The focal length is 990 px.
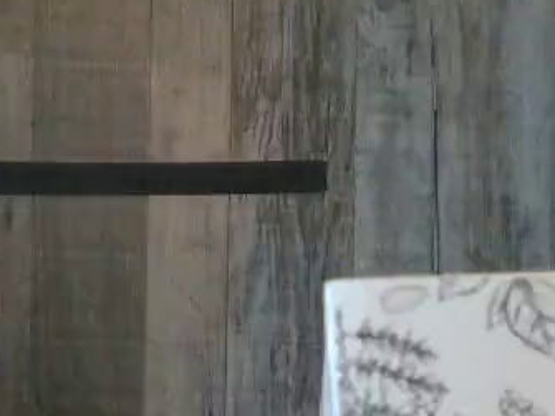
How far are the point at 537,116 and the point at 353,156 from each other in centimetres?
11.0

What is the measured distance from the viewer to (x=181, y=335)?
567 mm

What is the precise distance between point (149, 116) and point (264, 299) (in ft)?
0.404

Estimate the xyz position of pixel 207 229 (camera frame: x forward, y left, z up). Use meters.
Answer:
(0.574, 0.040, -0.012)

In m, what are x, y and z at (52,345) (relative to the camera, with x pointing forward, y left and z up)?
(0.566, 0.128, -0.078)

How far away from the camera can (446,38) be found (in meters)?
0.586

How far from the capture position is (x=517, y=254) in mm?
574

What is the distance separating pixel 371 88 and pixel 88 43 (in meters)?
0.164

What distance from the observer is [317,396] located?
56.3 cm

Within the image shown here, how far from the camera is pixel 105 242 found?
57.3 cm

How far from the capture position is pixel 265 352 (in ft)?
1.856

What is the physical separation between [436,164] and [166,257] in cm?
16.5

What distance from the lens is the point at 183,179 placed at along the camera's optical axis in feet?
1.893

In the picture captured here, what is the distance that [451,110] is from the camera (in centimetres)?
58.2

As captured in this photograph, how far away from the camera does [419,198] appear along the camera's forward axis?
0.576 m

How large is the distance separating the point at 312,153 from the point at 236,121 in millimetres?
47

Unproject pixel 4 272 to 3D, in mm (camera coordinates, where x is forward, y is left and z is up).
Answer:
(571, 155, -37)

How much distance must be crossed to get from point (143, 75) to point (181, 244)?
99 mm
